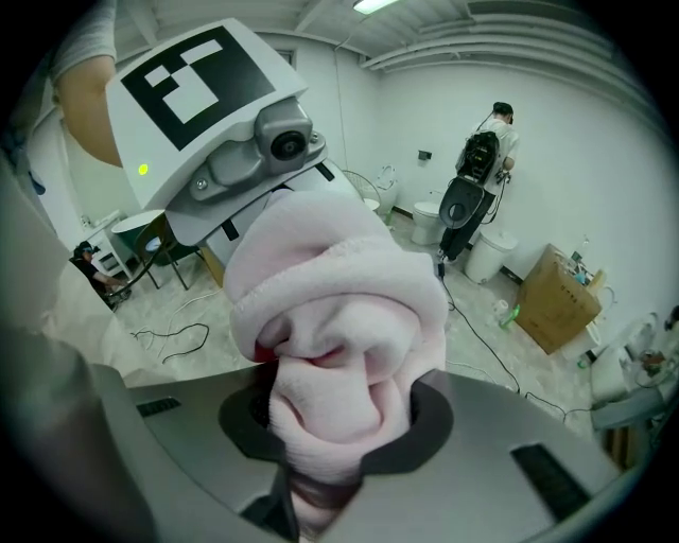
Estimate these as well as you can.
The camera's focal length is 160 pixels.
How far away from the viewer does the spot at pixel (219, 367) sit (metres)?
about 0.721 metres
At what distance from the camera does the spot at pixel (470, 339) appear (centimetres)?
about 87.8 centimetres
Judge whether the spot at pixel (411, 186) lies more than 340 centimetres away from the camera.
no
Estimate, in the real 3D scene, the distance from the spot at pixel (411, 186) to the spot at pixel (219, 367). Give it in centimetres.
about 310.3 centimetres
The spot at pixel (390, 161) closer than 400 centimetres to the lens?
yes
